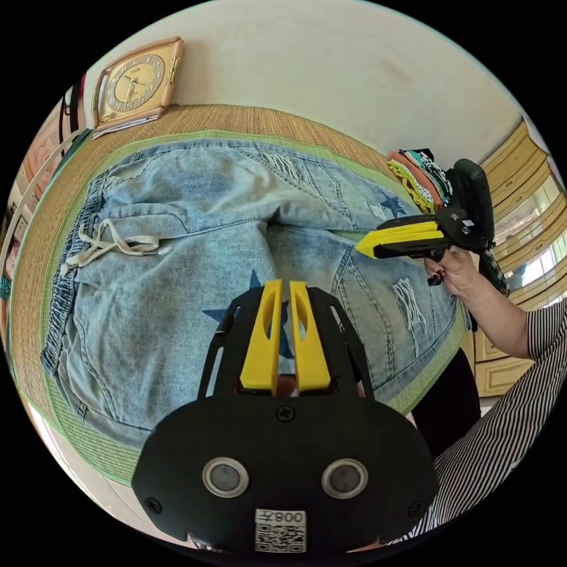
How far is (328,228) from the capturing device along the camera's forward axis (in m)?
0.266

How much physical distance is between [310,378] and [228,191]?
0.271 metres

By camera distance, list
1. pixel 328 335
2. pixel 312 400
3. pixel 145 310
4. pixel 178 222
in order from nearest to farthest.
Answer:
pixel 312 400, pixel 328 335, pixel 145 310, pixel 178 222

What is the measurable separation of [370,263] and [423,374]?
0.863 ft

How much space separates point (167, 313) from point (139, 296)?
0.036 meters

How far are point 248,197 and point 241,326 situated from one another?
8.38 inches

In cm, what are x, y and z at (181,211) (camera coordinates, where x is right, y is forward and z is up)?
(-14.6, 19.0, 10.9)

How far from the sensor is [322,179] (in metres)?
0.331

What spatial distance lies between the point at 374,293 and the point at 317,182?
26.5 cm

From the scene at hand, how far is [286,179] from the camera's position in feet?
0.928

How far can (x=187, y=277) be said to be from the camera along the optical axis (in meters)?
0.166

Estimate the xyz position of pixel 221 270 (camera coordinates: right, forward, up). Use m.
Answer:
(-0.075, 0.181, 0.022)

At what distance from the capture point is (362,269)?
0.891 ft

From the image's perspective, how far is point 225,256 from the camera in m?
0.183

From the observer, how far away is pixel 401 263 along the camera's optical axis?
1.060 ft

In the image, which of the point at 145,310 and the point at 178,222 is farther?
the point at 178,222

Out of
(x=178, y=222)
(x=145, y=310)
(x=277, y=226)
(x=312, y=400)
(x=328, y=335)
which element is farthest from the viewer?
(x=277, y=226)

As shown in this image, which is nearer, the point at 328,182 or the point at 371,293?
the point at 371,293

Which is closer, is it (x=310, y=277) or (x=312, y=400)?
(x=312, y=400)

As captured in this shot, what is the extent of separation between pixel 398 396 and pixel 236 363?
0.299 m

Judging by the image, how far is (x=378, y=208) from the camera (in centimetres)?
37.6

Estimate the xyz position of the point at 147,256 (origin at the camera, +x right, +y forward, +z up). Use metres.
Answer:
(-0.169, 0.158, 0.041)

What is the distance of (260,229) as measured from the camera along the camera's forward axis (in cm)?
19.9
